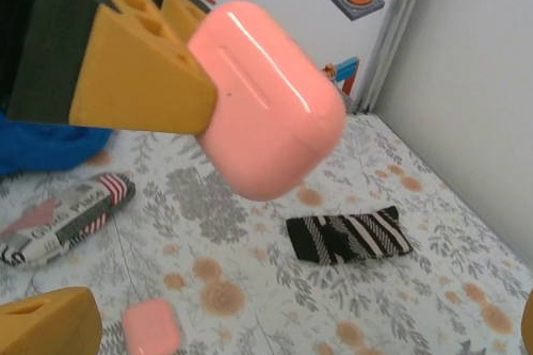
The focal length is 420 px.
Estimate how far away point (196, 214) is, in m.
0.543
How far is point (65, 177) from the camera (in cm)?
53.6
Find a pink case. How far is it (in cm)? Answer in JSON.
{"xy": [278, 119], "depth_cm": 11.5}
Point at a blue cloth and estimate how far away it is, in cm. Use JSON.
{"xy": [3, 146], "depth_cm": 49.1}
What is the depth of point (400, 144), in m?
0.840
